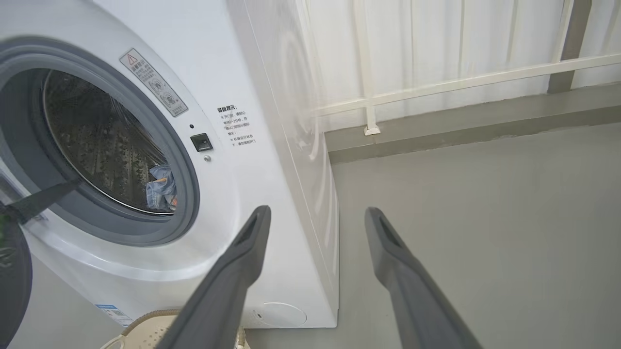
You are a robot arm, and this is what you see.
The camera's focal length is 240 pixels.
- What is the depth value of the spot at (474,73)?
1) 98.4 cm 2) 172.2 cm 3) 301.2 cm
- 1) 98.4 cm
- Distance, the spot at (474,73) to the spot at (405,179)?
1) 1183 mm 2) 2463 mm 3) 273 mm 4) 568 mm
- 4) 568 mm
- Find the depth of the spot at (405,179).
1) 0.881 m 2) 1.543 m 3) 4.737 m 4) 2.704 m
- 1) 0.881 m
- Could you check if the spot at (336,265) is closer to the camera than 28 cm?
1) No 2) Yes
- 1) No
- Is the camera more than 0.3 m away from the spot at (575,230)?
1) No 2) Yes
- 2) Yes
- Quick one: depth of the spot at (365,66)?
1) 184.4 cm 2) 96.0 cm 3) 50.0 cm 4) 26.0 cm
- 2) 96.0 cm
